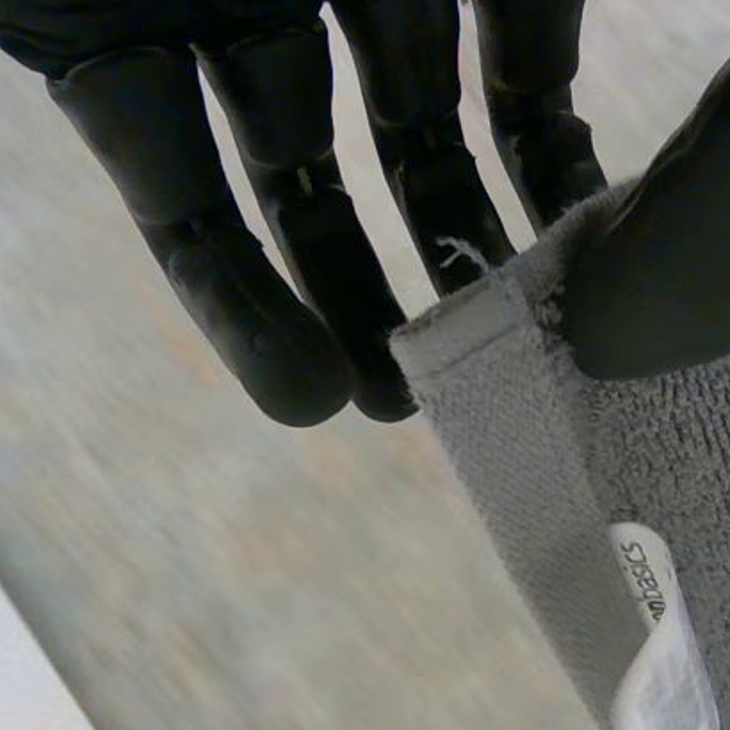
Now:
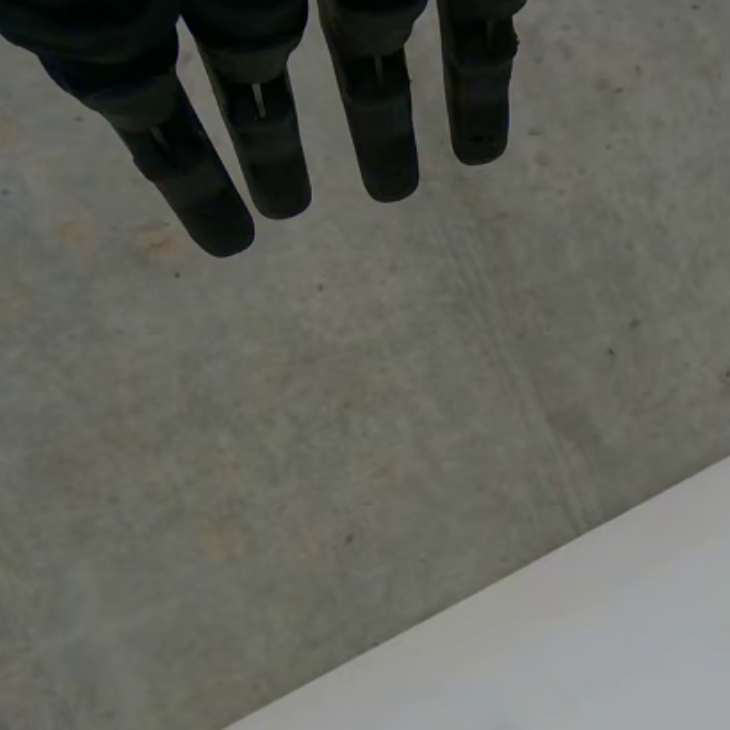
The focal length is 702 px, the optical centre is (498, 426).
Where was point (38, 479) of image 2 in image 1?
[349, 722]
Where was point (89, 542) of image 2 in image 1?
out of view
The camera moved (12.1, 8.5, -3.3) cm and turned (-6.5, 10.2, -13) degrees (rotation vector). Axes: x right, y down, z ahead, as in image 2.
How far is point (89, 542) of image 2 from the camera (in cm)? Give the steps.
In image 1: out of view, so can't triangulate
Depth ≈ 58.0 cm
